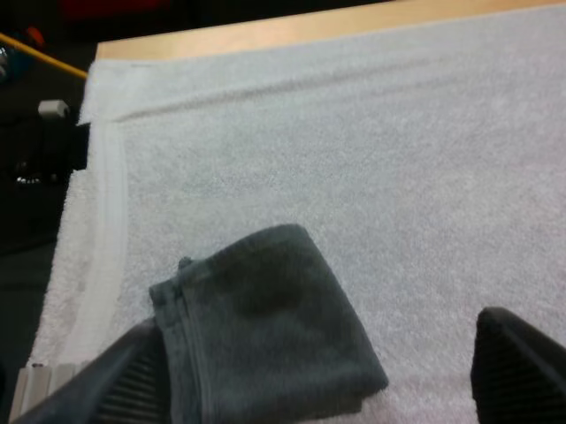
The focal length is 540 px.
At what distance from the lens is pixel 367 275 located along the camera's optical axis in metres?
0.456

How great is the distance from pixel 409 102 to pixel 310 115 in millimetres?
105

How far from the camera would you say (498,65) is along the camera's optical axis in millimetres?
587

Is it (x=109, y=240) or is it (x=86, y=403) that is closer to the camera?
(x=86, y=403)

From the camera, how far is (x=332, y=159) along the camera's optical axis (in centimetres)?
53.4

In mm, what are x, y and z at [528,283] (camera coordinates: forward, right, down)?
(437, 189, 50)

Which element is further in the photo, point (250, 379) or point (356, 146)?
point (356, 146)

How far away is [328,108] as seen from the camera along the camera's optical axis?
0.575 meters

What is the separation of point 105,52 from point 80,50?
1.439ft

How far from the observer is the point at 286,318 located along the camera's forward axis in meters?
0.398

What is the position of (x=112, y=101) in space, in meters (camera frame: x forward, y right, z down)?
(0.615, -0.206, -0.137)

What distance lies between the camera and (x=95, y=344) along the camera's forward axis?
0.441m

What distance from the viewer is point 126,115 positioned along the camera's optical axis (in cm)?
59.9

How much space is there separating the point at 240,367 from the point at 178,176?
0.762ft

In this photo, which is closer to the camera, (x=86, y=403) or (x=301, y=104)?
(x=86, y=403)

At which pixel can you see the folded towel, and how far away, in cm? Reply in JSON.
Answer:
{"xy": [266, 328], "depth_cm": 39.7}

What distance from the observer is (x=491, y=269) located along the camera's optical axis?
1.469ft

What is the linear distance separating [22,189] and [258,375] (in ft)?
2.093
